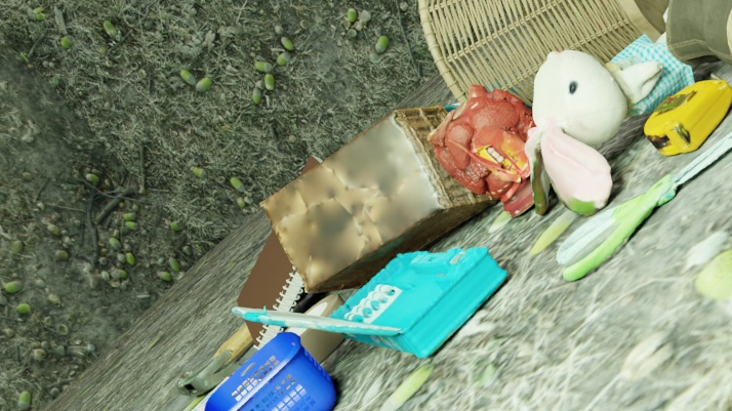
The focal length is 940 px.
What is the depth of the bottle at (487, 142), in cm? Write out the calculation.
Endpoints: (510, 93), (511, 216)
Actual size ≈ 10.8 cm
Size in the image = √((511 - 510)² + (216 - 93)²) = 123 px
Distance = focal length × actual size / size in the image = 940 × 10.8 / 123 = 82.5 cm
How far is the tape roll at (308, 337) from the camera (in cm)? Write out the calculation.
Endpoints: (264, 338), (341, 298)
Actual size ≈ 8.5 cm
Size in the image = √((341 - 264)² + (338 - 298)²) = 87 px
Distance = focal length × actual size / size in the image = 940 × 8.5 / 87 = 91.8 cm
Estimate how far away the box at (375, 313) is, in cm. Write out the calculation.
Endpoints: (258, 322), (488, 249)
Actual size ≈ 19.5 cm
Size in the image = √((488 - 258)² + (322 - 249)²) = 241 px
Distance = focal length × actual size / size in the image = 940 × 19.5 / 241 = 76.1 cm
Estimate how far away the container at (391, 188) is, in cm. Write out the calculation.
Endpoints: (268, 218), (447, 114)
Actual size ≈ 20.3 cm
Size in the image = √((447 - 268)² + (218 - 114)²) = 207 px
Distance = focal length × actual size / size in the image = 940 × 20.3 / 207 = 92.2 cm
